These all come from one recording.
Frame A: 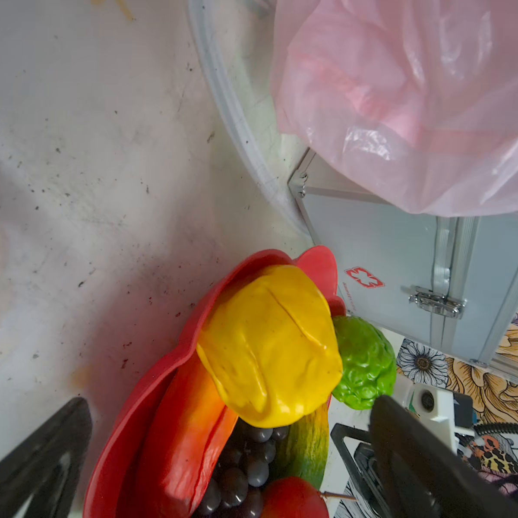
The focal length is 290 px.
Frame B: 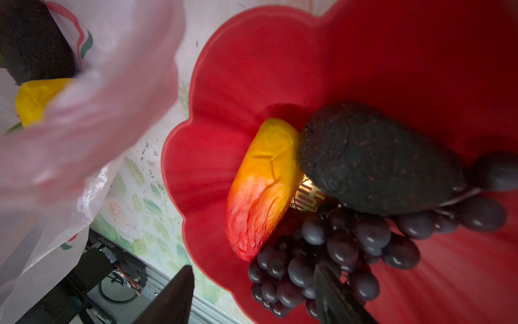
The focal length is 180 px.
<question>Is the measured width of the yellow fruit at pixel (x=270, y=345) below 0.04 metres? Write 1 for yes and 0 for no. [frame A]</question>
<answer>0</answer>
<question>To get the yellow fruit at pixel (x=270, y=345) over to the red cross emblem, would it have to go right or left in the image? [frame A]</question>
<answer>right</answer>
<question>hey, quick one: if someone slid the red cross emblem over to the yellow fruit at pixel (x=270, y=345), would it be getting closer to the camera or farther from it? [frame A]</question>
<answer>closer</answer>
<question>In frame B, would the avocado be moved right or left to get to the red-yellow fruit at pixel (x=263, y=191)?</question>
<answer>left</answer>
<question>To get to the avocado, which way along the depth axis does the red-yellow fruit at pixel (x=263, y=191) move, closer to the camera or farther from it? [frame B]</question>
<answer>closer</answer>
